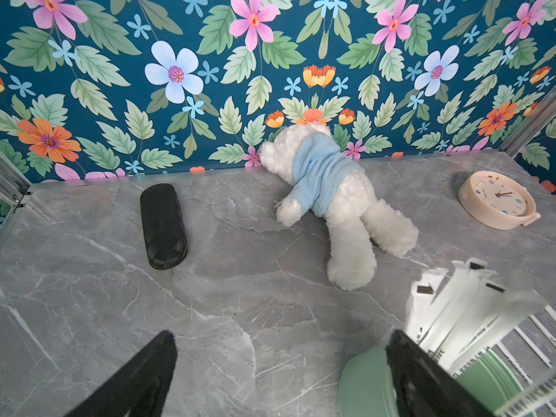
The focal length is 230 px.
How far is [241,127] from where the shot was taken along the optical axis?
0.464m

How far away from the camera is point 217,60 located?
0.383 metres

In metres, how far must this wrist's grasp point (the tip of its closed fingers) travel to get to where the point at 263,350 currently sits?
0.258

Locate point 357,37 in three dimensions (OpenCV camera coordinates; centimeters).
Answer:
(13.5, -27.2, 39.1)

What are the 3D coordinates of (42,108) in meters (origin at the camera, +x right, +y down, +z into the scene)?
(-0.381, -0.153, 0.392)

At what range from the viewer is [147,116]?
1.400 ft

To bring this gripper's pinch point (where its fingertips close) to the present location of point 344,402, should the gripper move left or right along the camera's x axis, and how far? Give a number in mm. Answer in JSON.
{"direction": "right", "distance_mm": 74}

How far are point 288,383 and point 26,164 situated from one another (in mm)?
580

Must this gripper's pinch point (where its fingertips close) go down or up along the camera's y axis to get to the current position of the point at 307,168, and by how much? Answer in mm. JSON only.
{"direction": "up", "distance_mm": 115}

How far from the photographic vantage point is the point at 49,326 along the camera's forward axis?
323 mm

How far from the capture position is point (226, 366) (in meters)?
0.304

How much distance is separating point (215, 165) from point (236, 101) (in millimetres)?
141

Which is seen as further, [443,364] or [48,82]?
[48,82]

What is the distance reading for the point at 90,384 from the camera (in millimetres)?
288

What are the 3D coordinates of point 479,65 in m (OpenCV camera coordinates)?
(0.409, -0.271, 0.460)

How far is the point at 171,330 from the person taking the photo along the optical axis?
12.87 inches

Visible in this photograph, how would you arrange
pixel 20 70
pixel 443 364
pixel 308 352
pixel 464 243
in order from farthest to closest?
pixel 464 243
pixel 20 70
pixel 308 352
pixel 443 364

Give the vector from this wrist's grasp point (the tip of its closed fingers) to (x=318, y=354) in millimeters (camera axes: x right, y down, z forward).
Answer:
(53, 136, 221)

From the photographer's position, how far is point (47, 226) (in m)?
0.417

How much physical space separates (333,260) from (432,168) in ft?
1.349

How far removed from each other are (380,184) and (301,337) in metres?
0.363

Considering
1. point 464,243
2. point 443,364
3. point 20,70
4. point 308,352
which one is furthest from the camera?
point 464,243

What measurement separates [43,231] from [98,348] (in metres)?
0.236

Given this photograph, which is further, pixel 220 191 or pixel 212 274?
pixel 220 191

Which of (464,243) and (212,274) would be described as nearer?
(212,274)

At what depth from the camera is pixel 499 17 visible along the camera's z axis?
405 mm
